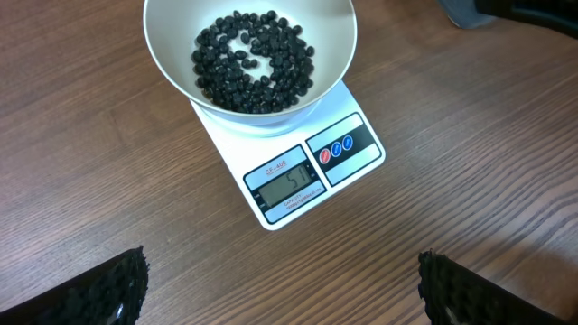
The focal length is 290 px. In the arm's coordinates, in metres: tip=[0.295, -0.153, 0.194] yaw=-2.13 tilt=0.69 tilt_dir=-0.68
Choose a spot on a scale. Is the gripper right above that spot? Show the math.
Scale: pixel (295, 159)
Spot straight below the gripper: (268, 243)
Error right in the picture ~ 0.025 m
Error up in the picture ~ 0.082 m
Picture right, in the arm's axes = (cos(yaw), sin(yaw)) = (cos(-2.13), sin(-2.13)) = (-0.531, -0.848)
Picture up, in the arm's axes = (-sin(yaw), cos(yaw)) = (0.848, -0.531)
Move = error right * picture right + error up * picture up = 0.025 * (-0.531, -0.848) + 0.082 * (0.848, -0.531) = (0.056, -0.065) m
Goal = tip + move = (0.295, -0.153) + (0.056, -0.065) = (0.351, -0.218) m
Distance to move = sqrt(0.056**2 + (-0.065)**2) = 0.086 m
Lined up (within 0.02 m)? 0.086 >= 0.02, so no
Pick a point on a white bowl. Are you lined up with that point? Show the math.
White bowl: pixel (177, 18)
Spot straight below the gripper: (268, 243)
Error right in the picture ~ -0.087 m
Error up in the picture ~ 0.193 m
Picture right, in the arm's axes = (cos(yaw), sin(yaw)) = (cos(-2.13), sin(-2.13)) = (-0.531, -0.848)
Picture up, in the arm's axes = (-sin(yaw), cos(yaw)) = (0.848, -0.531)
Move = error right * picture right + error up * picture up = -0.087 * (-0.531, -0.848) + 0.193 * (0.848, -0.531) = (0.210, -0.029) m
Goal = tip + move = (0.295, -0.153) + (0.210, -0.029) = (0.505, -0.182) m
Distance to move = sqrt(0.210**2 + (-0.029)**2) = 0.212 m
Lined up (within 0.02 m)? 0.212 >= 0.02, so no
